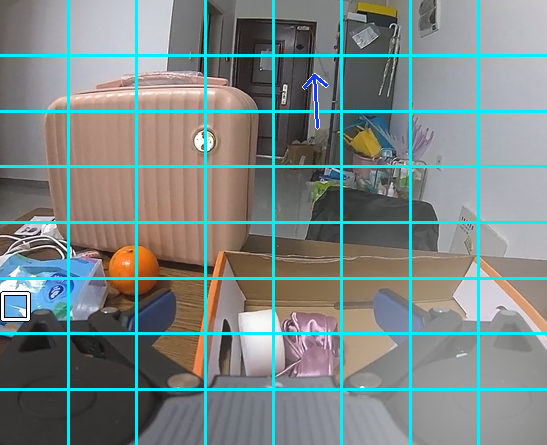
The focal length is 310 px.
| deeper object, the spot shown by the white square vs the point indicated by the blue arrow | The point indicated by the blue arrow. |
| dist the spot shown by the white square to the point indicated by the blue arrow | 4638 millimetres. |
